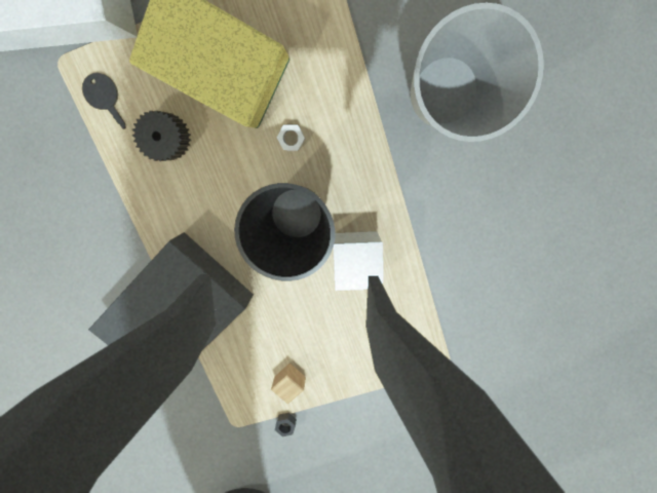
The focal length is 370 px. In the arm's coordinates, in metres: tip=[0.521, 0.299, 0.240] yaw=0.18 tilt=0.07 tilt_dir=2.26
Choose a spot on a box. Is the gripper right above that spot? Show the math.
Box: pixel (167, 286)
Spot straight below the gripper: (316, 215)
Offset right in the picture: about -0.123 m
Offset up in the picture: about -0.057 m
Picture right, in the arm's axes = (cos(yaw), sin(yaw)) = (cos(0.18), sin(0.18)) = (0.984, 0.179)
Picture up, in the arm's axes = (-sin(yaw), cos(yaw)) = (-0.179, 0.984)
Move = offset right * picture right + offset up * picture up = -0.123 * (0.984, 0.179) + (-0.057) * (-0.179, 0.984) = (-0.111, -0.078) m
Target = tip + move = (0.521, 0.299) + (-0.111, -0.078) = (0.410, 0.221) m
Distance to move = sqrt((-0.111)^2 + (-0.078)^2) = 0.136 m
Lined up (within 0.02 m)? 0.136 >= 0.02, so no
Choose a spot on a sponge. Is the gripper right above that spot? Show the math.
Sponge: pixel (210, 58)
Spot straight below the gripper: (316, 215)
Offset right in the picture: about -0.071 m
Offset up in the picture: about 0.117 m
Picture right, in the arm's axes = (cos(yaw), sin(yaw)) = (cos(0.18), sin(0.18)) = (0.984, 0.179)
Picture up, in the arm's axes = (-sin(yaw), cos(yaw)) = (-0.179, 0.984)
Move = offset right * picture right + offset up * picture up = -0.071 * (0.984, 0.179) + 0.117 * (-0.179, 0.984) = (-0.091, 0.102) m
Target = tip + move = (0.521, 0.299) + (-0.091, 0.102) = (0.430, 0.401) m
Distance to move = sqrt((-0.091)^2 + 0.102^2) = 0.137 m
Lined up (within 0.02 m)? 0.137 >= 0.02, so no
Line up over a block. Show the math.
Block: pixel (357, 259)
Spot straight below the gripper: (316, 215)
Offset right in the picture: about 0.034 m
Offset up in the picture: about -0.029 m
Picture right, in the arm's axes = (cos(yaw), sin(yaw)) = (cos(0.18), sin(0.18)) = (0.984, 0.179)
Picture up, in the arm's axes = (-sin(yaw), cos(yaw)) = (-0.179, 0.984)
Move = offset right * picture right + offset up * picture up = 0.034 * (0.984, 0.179) + (-0.029) * (-0.179, 0.984) = (0.039, -0.022) m
Target = tip + move = (0.521, 0.299) + (0.039, -0.022) = (0.560, 0.277) m
Distance to move = sqrt(0.039^2 + (-0.022)^2) = 0.045 m
Lined up to begin with (within 0.02 m)? 0.045 >= 0.02, so no
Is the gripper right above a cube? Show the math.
Cube: pixel (288, 383)
Spot straight below the gripper: (316, 215)
Offset right in the picture: about -0.024 m
Offset up in the picture: about -0.155 m
Picture right, in the arm's axes = (cos(yaw), sin(yaw)) = (cos(0.18), sin(0.18)) = (0.984, 0.179)
Picture up, in the arm's axes = (-sin(yaw), cos(yaw)) = (-0.179, 0.984)
Move = offset right * picture right + offset up * picture up = -0.024 * (0.984, 0.179) + (-0.155) * (-0.179, 0.984) = (0.004, -0.157) m
Target = tip + move = (0.521, 0.299) + (0.004, -0.157) = (0.525, 0.142) m
Distance to move = sqrt(0.004^2 + (-0.157)^2) = 0.157 m
Lined up (within 0.02 m)? 0.157 >= 0.02, so no
